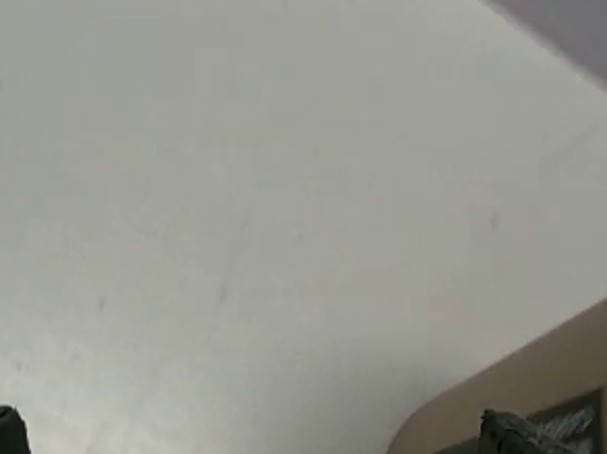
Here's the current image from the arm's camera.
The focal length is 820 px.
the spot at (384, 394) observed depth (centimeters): 44.3
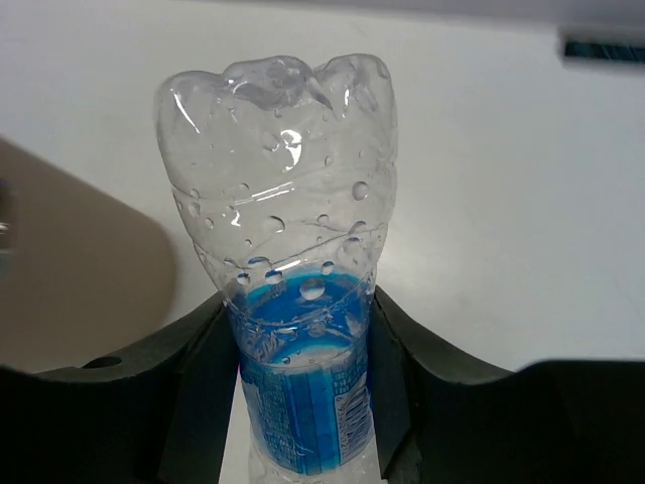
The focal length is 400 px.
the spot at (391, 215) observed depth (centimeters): 38.6
